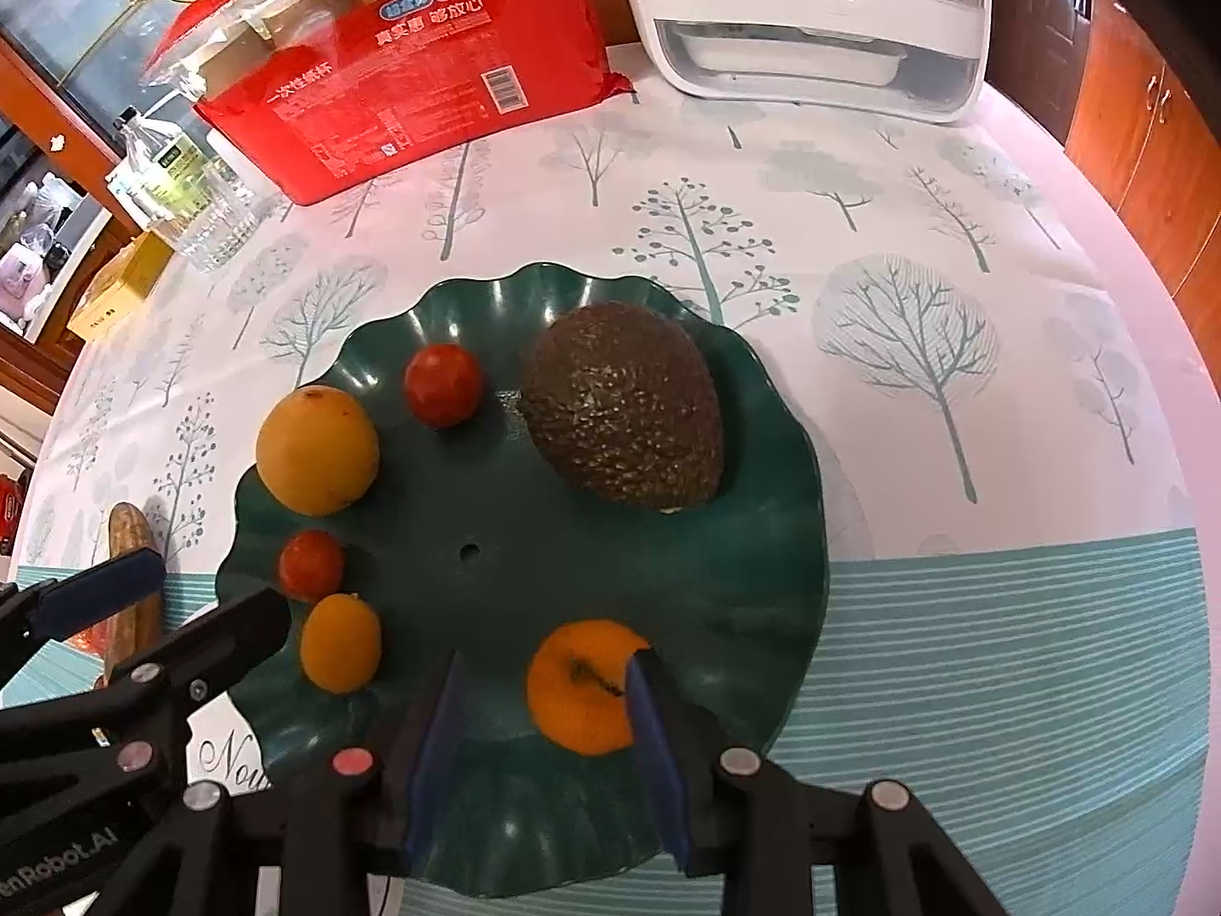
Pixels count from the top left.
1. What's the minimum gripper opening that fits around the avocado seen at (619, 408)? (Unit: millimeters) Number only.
62
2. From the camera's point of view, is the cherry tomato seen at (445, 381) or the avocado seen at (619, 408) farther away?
cherry tomato
